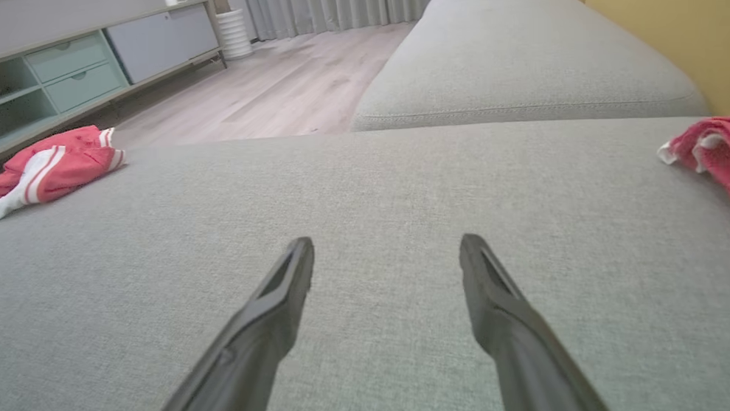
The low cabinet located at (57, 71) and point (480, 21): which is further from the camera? The farther one is the low cabinet located at (57, 71).
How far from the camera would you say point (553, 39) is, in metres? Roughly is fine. Depth: 0.69 m.
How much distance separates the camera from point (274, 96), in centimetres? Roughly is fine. Around 208 cm.
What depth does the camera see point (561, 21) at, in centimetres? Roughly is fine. Looks like 81 cm.
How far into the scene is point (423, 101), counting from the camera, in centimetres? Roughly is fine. Around 59 cm.
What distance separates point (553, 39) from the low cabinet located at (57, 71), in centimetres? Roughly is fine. Close to 223 cm.
